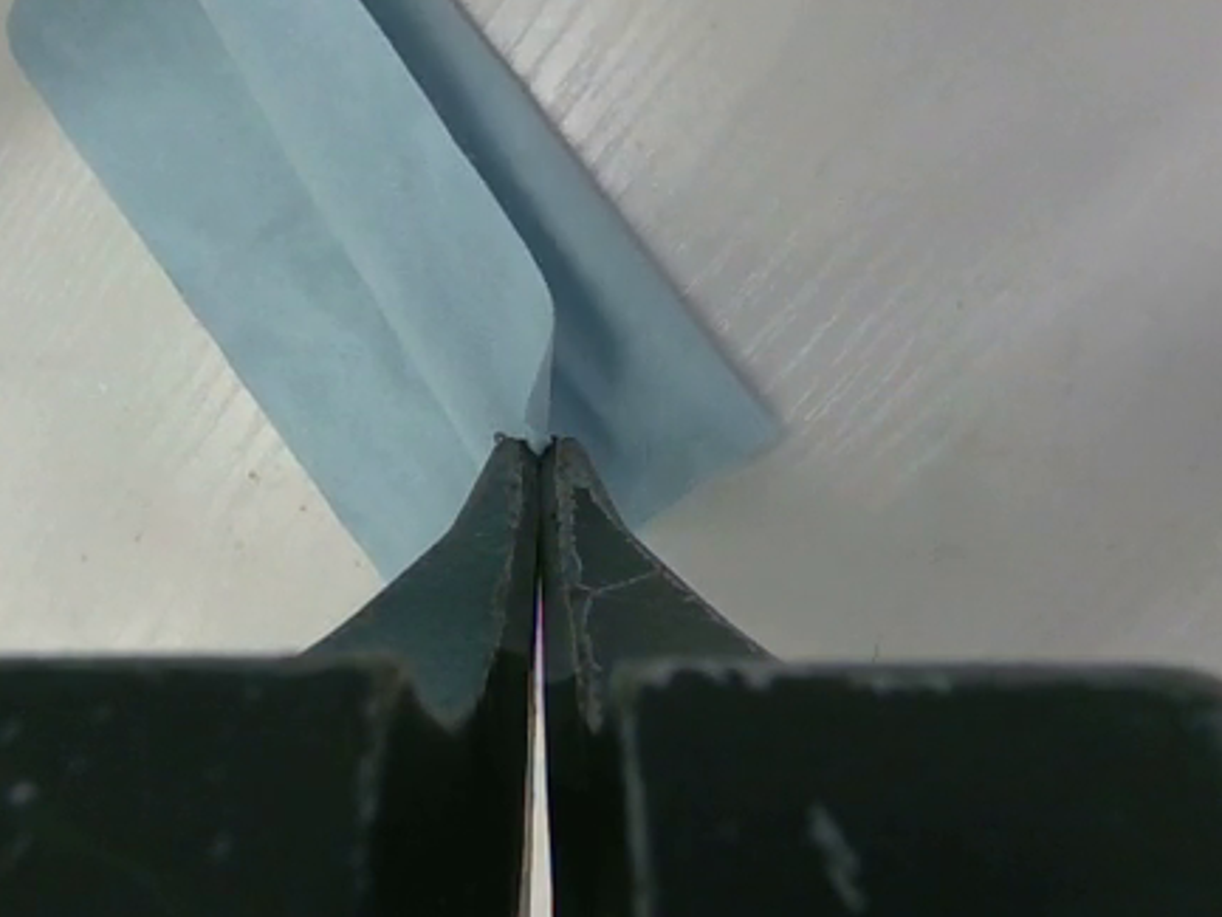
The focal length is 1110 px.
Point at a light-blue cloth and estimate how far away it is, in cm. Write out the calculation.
Position in the image: (345, 181)
Edge pixels: (187, 300), (503, 63)
Apparent size = sqrt((503 - 187)**2 + (300 - 63)**2) = 395 px
Actual size ~ 6.6 cm
Distance from the camera = focal length * actual size / apparent size = 1110 * 6.6 / 395 = 18.5 cm
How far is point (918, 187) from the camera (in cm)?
15.3
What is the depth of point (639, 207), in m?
0.164
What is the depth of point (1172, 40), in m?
0.144
